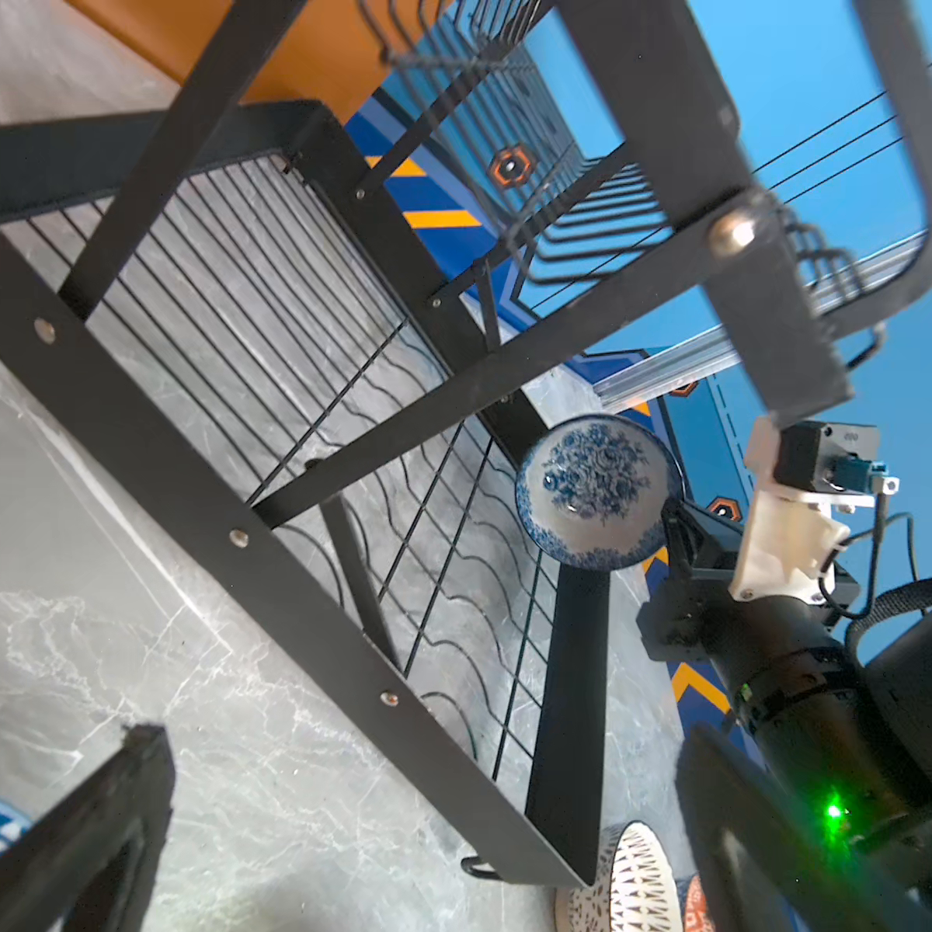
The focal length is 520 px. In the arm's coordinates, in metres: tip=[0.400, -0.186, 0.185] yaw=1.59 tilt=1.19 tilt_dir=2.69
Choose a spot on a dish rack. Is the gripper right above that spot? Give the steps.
Dish rack: pixel (154, 446)
Going straight down, the gripper lands at: (70, 771)
Offset right in the image ~ -0.020 m (measured parallel to the ground, though from here the point appears right of the landing spot)
Offset up in the image ~ 0.100 m
Image right, in the arm's axes = (cos(yaw), sin(yaw)) = (cos(1.59), sin(1.59)) = (-0.019, 1.000)
Image up, in the arm's axes = (-sin(yaw), cos(yaw)) = (-1.000, -0.019)
Move = offset right * image right + offset up * image up = -0.020 * (-0.019, 1.000) + 0.100 * (-1.000, -0.019) = (-0.100, -0.022) m
New position = tip + move = (0.400, -0.186) + (-0.100, -0.022) = (0.300, -0.208) m
Length of the move = sqrt((-0.100)**2 + (-0.022)**2) = 0.102 m
Lined up (within 0.02 m)? 0.102 >= 0.02, so no
